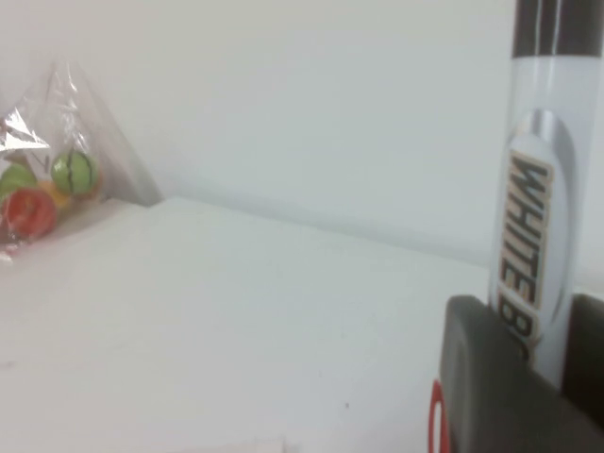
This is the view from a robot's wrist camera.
Is the point at 411,241 or the point at 276,350 the nearer one?
[A] the point at 276,350
[B] the point at 411,241

A

In the actual world, the point at 145,383 is how far from the point at 411,241?
[A] 309 millimetres
[B] 559 millimetres
[C] 171 millimetres
[D] 95 millimetres

A

In this picture, how far from the camera is the point at 249,147?
[A] 382 millimetres
[B] 717 millimetres
[C] 204 millimetres

B

Determine the distance from the point at 276,350 to the point at 82,165.
[A] 598 millimetres
[B] 287 millimetres

A

Which is farther away in this picture, the point at 122,24 or the point at 145,383?
[A] the point at 145,383
[B] the point at 122,24

B

What's the range from the camera to the point at 526,406?
[A] 74 millimetres
[B] 48 millimetres

A

